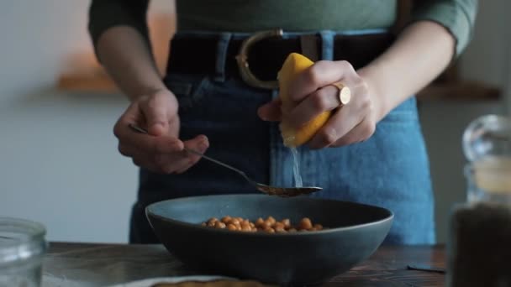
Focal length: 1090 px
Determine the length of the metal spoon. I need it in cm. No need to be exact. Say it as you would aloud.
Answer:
Twenty-three centimetres.
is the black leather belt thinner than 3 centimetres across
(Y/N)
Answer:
N.
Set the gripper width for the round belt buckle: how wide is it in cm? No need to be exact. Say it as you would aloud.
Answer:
Six centimetres.
